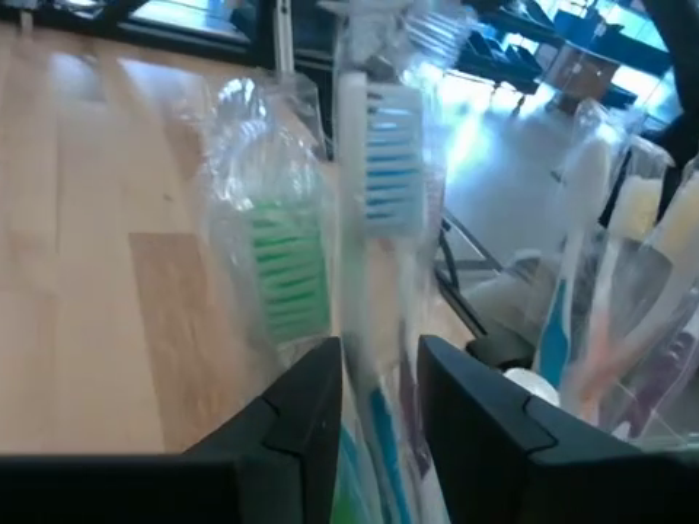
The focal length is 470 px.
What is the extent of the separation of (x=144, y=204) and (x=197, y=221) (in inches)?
1.65

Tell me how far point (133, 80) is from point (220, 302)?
0.376m

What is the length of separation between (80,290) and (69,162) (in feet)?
0.511

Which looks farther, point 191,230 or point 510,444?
point 191,230

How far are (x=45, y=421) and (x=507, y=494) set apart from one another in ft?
0.723

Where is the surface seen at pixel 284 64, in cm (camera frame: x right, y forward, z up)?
(-9.3, 67.8, 28.4)

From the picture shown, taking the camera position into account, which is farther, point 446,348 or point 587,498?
point 446,348

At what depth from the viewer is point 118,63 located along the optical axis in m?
0.574

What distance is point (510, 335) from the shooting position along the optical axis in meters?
0.371

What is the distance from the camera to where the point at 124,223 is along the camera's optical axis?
337 millimetres

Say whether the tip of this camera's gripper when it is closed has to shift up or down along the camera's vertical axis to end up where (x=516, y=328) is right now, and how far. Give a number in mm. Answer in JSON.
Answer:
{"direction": "down", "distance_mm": 34}

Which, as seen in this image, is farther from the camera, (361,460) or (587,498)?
(361,460)

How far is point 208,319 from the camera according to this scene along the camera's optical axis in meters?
0.291

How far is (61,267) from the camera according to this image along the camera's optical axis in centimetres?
28.5

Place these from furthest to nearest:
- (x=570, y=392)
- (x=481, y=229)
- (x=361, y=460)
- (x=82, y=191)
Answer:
(x=481, y=229)
(x=82, y=191)
(x=570, y=392)
(x=361, y=460)

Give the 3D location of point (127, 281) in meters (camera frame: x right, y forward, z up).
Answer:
(-0.140, 0.294, -0.012)

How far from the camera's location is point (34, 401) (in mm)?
215

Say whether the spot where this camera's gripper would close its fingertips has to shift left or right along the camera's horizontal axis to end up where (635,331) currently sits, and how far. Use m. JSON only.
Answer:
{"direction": "right", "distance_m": 0.109}

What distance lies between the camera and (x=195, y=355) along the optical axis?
0.873 ft

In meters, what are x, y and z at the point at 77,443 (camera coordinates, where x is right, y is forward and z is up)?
(-0.122, 0.206, -0.081)

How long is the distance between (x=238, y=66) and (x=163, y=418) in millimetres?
613

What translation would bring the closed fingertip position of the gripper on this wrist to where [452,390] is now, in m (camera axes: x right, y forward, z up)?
(0.010, -0.028, -0.002)

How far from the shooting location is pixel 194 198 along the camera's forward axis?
392mm

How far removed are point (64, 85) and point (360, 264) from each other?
51.2cm

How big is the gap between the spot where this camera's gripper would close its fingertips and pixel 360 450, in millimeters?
25

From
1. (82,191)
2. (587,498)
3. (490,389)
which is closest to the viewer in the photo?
(587,498)

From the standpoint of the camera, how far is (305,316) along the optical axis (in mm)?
117
